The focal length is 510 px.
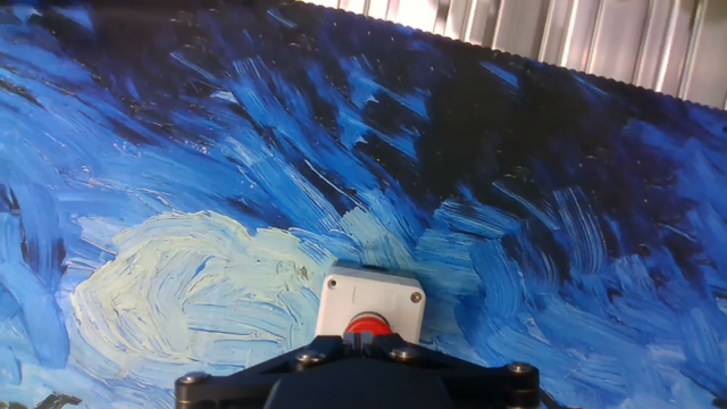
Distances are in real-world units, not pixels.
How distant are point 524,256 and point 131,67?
1.132 ft

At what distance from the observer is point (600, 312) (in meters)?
0.416

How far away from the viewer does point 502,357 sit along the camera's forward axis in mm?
416

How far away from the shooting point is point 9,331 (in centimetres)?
41.2

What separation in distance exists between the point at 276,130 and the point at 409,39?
0.127 m

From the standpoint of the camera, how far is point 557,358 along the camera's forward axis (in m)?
0.417

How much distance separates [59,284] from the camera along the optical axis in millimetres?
411

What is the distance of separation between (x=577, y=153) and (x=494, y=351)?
0.564 feet

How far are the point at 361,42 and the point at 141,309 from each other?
27.6cm

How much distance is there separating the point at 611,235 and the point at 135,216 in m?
0.380

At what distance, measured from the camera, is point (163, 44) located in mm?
403

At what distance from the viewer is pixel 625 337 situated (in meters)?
0.417

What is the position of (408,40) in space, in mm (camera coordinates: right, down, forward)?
(33, -126, 405)

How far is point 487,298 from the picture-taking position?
414 millimetres

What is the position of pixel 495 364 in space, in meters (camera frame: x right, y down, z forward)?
(0.104, 0.133, 0.417)

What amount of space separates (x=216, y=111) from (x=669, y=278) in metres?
0.386

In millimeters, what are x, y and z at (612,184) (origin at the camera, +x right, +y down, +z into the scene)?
(196, -12, 411)

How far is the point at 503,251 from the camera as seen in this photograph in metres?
0.413
